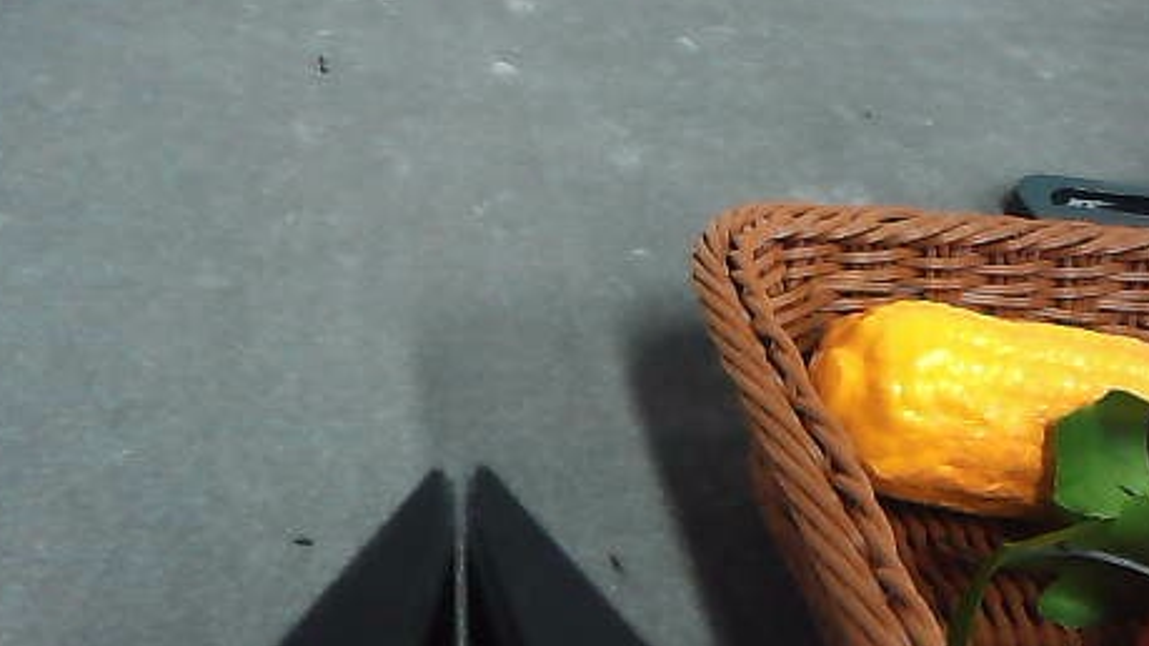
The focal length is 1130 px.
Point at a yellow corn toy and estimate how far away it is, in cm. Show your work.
Position in the image: (952, 394)
Opposite edges: (1013, 514), (1046, 324)
Size in the image = sqrt((1046 - 1013)^2 + (514 - 324)^2) = 193 px
Real size: about 4.5 cm
Depth = focal length * real size / size in the image = 1130 * 4.5 / 193 = 26.3 cm
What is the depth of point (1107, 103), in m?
0.557
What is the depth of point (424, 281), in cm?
36.0
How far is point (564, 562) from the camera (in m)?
0.104
